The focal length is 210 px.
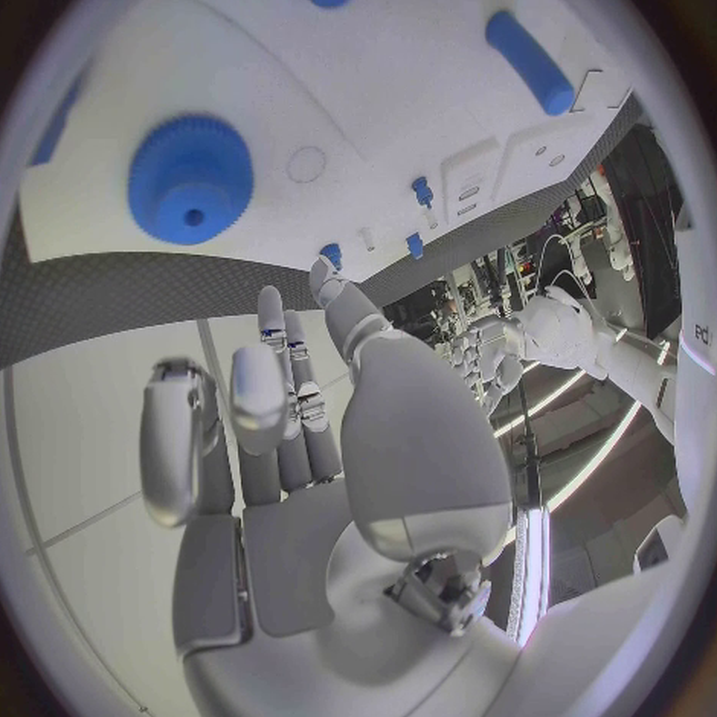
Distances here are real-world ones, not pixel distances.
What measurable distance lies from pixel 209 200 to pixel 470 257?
628mm

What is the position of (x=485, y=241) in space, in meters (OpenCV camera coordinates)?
(0.311, -0.225, 0.421)

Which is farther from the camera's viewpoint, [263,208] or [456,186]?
[456,186]

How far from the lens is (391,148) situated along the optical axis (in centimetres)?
10.8

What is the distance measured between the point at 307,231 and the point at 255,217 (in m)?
0.052

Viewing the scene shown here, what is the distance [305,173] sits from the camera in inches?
4.06

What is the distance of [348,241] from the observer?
0.695 feet

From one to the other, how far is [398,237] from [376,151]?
149mm

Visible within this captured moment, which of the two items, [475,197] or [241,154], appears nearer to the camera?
[241,154]

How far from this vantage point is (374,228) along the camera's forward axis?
0.205 m

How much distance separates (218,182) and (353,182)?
9.5cm

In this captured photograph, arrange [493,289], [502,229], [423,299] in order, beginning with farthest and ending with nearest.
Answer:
[423,299] > [493,289] > [502,229]

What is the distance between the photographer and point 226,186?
0.218ft

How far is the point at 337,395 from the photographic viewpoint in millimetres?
1358

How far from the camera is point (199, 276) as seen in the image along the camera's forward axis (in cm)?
14.6

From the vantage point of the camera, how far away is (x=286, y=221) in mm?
139

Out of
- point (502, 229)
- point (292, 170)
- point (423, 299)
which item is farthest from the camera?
point (423, 299)

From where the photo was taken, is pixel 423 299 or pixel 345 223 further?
pixel 423 299

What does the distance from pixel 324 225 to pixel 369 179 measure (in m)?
0.052

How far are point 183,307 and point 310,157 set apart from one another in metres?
0.182

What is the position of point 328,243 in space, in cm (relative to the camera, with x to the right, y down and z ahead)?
(-3.0, -9.4, 19.7)

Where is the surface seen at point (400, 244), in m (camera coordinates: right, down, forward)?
(0.061, -0.129, 0.276)

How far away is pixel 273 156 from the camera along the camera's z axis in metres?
0.083
